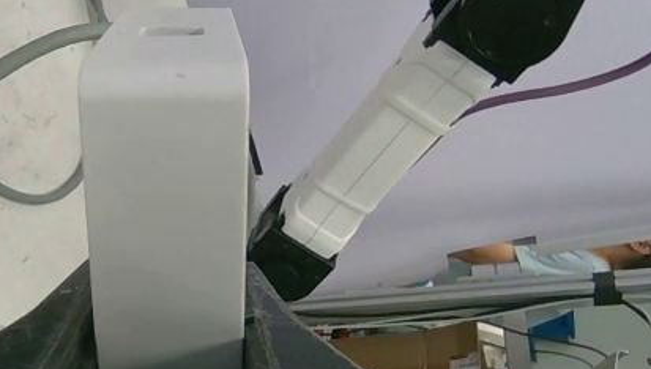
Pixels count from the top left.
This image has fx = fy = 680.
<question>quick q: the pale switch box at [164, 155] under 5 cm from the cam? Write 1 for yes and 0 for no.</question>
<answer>0</answer>
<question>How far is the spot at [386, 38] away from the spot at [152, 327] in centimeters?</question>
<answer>74.1 cm</answer>
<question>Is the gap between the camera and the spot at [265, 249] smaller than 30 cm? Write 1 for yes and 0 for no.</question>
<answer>0</answer>
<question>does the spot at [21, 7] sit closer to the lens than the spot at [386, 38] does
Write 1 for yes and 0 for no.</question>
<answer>1</answer>
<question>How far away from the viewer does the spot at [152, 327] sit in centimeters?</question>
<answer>9.7 cm</answer>
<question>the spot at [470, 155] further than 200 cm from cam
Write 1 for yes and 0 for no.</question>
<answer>0</answer>
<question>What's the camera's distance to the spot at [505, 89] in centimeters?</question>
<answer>85.8 cm</answer>
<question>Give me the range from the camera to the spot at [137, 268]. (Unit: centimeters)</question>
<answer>9.3 cm</answer>
